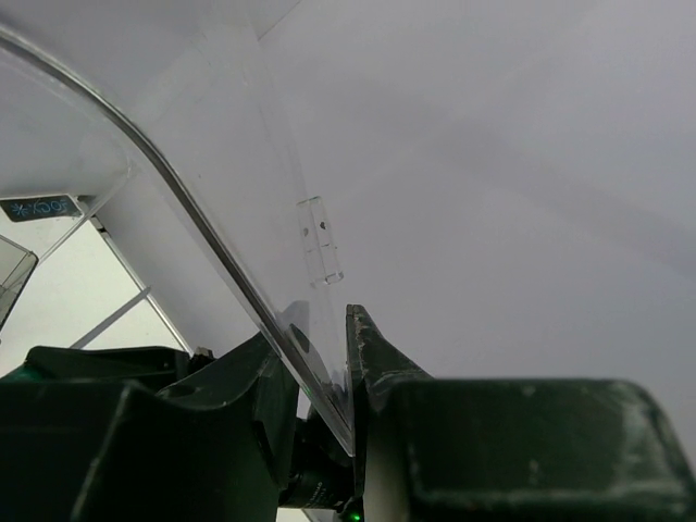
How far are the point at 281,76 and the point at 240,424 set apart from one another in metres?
0.602

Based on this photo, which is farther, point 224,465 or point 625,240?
point 625,240

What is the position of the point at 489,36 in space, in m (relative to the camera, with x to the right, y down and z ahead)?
(0.182, -0.277, 0.513)

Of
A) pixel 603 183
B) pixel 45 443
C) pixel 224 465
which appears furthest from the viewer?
pixel 603 183

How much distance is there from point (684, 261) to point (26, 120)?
2.516 ft

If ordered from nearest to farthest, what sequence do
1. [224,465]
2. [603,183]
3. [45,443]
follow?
[45,443] → [224,465] → [603,183]

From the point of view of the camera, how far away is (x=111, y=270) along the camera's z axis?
63.0 cm

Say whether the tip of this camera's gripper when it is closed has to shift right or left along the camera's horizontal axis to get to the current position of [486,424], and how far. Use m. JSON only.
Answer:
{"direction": "right", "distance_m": 0.017}

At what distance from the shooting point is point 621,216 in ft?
1.661

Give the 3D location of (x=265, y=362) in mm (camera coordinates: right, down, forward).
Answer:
(-16, 21, 92)

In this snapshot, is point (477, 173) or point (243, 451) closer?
point (243, 451)

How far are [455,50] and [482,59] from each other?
35mm

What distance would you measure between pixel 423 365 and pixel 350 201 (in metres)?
0.260

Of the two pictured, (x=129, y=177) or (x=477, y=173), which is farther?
(x=129, y=177)

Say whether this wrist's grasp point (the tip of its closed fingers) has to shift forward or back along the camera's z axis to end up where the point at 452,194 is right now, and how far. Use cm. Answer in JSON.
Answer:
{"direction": "forward", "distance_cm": 41.1}

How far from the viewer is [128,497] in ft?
0.122

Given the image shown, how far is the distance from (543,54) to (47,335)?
668 millimetres

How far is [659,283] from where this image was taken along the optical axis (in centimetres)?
50.9

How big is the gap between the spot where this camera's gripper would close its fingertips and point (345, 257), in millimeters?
472

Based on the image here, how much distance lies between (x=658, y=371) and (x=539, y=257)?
203mm

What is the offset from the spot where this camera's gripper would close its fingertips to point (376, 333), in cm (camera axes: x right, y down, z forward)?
(1.5, 0.1, -3.8)

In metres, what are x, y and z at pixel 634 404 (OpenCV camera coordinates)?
(0.024, 0.011, 0.034)

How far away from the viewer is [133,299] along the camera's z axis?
633 mm

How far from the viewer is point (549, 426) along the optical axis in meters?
0.033

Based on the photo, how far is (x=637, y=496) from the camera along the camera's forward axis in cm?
2.9

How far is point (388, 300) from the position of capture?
0.618 m

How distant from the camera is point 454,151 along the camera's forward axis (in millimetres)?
549
